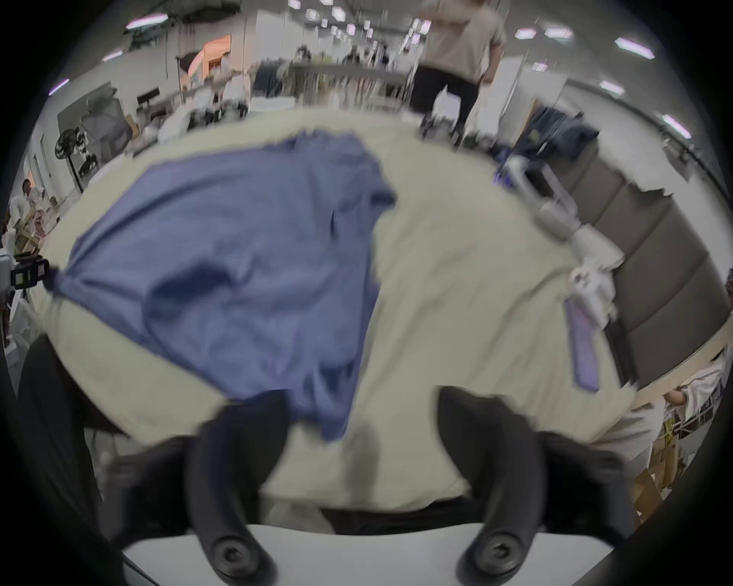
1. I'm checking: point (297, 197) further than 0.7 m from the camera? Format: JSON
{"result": false}
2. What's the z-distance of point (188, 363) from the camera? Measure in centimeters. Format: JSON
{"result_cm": 14.2}
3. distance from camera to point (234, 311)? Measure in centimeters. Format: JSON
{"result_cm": 17.9}
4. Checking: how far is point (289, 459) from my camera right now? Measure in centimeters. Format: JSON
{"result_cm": 12.6}
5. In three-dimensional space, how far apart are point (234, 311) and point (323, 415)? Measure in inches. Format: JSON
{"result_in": 4.9}
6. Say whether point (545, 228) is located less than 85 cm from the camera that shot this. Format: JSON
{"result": true}
